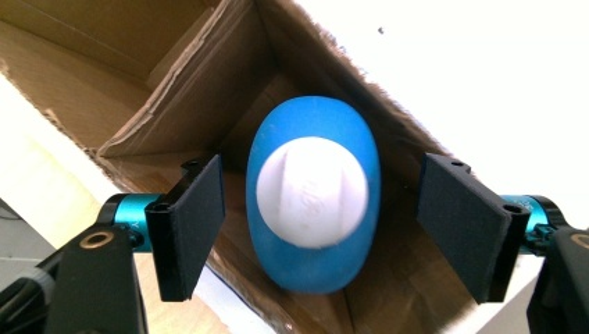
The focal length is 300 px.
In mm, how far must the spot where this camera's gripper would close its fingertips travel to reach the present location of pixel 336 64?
51

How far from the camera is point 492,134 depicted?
0.269m

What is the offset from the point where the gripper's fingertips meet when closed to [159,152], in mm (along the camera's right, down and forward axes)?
(-86, -16, 56)

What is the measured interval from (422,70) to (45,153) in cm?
38.4

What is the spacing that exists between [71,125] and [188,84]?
5.0 cm

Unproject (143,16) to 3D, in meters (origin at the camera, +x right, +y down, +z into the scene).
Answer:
(-0.114, -0.113, 0.225)

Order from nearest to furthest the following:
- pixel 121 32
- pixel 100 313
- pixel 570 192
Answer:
pixel 100 313 < pixel 121 32 < pixel 570 192

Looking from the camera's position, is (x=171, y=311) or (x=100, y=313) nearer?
(x=100, y=313)

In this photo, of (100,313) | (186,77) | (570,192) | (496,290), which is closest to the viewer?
(100,313)

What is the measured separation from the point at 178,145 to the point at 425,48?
227mm

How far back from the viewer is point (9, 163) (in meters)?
0.314

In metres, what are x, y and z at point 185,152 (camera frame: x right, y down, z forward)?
(-0.074, -0.010, 0.204)

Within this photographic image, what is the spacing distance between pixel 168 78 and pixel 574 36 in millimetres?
334

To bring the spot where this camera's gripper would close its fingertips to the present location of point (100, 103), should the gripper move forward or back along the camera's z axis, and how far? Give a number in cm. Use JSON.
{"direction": "forward", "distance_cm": 5.2}

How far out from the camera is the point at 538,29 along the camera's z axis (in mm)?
262

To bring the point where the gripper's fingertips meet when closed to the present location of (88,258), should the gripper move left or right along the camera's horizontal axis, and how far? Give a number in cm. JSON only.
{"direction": "left", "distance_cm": 5.1}

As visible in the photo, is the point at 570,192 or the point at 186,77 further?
the point at 570,192

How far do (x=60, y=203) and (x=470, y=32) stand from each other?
43.4cm

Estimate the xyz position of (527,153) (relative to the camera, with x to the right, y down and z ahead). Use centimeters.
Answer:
(20.8, -1.2, 26.8)

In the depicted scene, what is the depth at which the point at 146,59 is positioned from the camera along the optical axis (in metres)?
0.260

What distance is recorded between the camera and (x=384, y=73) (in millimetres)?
272

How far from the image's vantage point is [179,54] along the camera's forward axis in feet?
0.910

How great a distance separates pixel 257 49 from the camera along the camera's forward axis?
0.581 feet

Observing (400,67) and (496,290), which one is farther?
(400,67)

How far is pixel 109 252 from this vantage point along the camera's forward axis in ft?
0.204

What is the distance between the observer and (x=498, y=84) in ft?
0.875

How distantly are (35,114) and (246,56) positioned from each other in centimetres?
26.4
